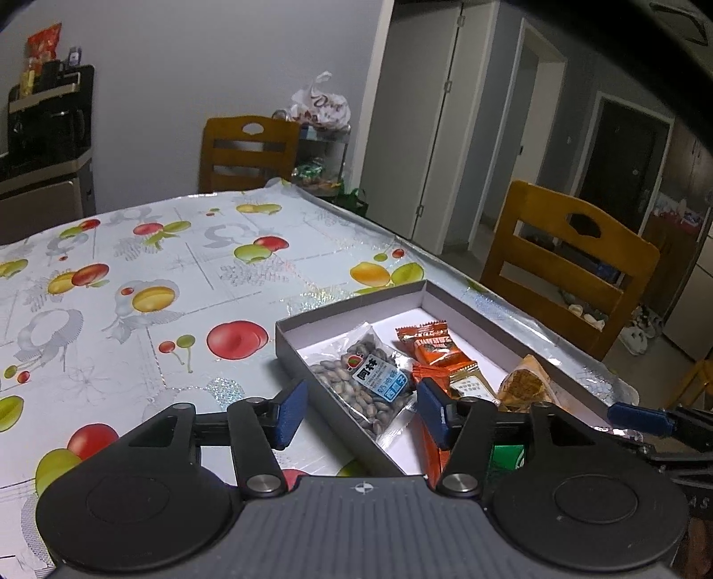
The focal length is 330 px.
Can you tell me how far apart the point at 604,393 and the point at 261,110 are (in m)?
1.58

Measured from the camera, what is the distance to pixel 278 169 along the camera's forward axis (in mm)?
1273

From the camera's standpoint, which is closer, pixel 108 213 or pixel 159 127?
pixel 108 213

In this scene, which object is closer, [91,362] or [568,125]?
[91,362]

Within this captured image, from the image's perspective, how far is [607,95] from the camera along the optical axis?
2659mm

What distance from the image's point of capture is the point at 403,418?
0.838 feet

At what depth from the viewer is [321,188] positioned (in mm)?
1484

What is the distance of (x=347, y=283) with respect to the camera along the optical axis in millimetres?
425

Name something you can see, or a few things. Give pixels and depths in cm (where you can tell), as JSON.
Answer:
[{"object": "fruit-print desk", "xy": [133, 290], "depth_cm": 33.3}, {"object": "shallow grey box", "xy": [308, 356]}]

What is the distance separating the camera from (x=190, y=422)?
0.08 metres

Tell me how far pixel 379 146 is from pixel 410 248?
2609mm

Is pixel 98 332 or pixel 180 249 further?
pixel 180 249

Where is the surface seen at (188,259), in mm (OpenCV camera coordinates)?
(-246, -63, 411)

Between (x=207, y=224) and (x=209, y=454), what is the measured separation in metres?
0.43

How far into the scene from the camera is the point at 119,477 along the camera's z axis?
50 mm

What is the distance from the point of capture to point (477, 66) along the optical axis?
6.210 ft

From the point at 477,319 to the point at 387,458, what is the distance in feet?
0.68

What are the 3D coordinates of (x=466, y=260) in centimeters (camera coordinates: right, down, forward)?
(84.3, -37.3, 273.2)
